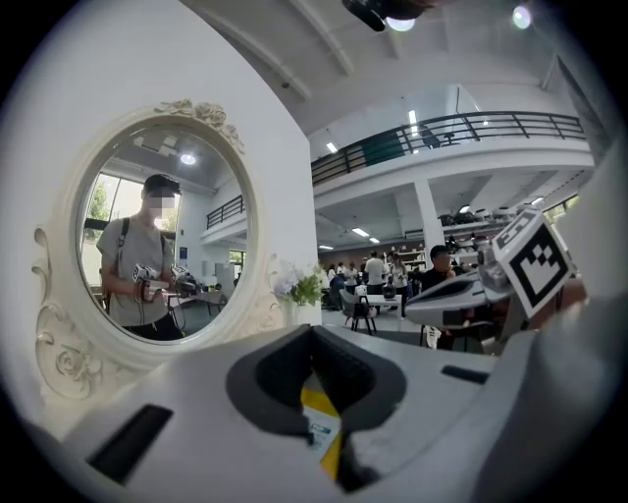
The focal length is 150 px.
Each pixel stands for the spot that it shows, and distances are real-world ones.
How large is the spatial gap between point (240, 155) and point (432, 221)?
243.2cm

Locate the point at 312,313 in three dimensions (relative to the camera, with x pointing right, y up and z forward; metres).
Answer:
(0.004, -0.312, 0.701)

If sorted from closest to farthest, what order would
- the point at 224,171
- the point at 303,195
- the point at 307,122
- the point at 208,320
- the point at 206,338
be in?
the point at 206,338 < the point at 208,320 < the point at 224,171 < the point at 303,195 < the point at 307,122

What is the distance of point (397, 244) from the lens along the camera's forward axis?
4.77 metres

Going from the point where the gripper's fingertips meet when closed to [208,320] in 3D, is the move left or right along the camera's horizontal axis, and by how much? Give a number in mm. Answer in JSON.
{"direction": "left", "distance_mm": 273}

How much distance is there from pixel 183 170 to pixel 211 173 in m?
0.09

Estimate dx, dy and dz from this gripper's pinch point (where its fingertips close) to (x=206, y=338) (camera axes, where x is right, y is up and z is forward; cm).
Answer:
(-25.4, -15.2, 16.5)

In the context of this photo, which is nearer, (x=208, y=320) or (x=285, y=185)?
(x=208, y=320)

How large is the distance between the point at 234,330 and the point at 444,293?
442mm

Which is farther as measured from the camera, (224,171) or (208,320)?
(224,171)

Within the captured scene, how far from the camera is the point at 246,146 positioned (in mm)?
423

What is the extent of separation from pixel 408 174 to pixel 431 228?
0.97 meters

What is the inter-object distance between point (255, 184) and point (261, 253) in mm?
235

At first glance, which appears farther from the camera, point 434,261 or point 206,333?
point 434,261

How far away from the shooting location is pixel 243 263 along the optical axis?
439 millimetres

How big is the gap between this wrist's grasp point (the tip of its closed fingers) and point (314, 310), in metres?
0.66

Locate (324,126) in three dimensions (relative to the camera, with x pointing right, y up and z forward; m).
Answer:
(0.339, 3.362, 3.295)

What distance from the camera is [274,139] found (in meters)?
0.58

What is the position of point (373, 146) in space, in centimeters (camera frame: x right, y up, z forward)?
(124.6, 210.8, 251.3)

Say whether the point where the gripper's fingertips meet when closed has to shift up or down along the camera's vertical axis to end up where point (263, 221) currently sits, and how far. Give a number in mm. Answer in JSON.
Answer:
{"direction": "up", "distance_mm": 150}

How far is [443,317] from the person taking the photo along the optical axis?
11.9cm

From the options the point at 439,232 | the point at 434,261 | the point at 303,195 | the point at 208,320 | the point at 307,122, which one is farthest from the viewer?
the point at 307,122

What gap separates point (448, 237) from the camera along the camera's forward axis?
6.672 ft

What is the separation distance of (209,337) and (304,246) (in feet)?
1.75

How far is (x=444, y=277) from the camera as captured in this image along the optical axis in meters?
1.27

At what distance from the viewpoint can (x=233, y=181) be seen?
1.407 ft

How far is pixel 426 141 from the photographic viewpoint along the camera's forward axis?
6.667 ft
